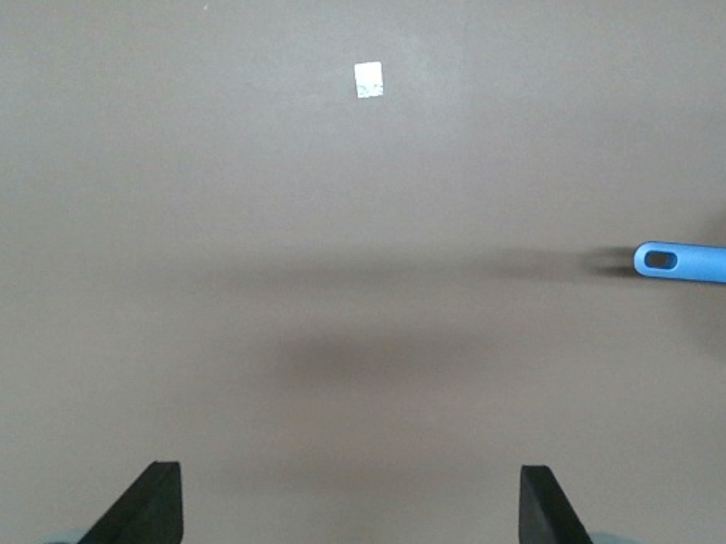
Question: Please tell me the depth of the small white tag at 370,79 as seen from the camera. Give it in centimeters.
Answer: Maybe 54.1 centimeters.

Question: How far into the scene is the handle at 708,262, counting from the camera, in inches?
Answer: The depth is 19.0 inches.

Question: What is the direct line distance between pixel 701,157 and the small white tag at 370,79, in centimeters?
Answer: Around 33.4 centimeters, point to point.

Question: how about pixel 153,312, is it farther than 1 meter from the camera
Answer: No.

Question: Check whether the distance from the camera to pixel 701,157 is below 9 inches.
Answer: No.

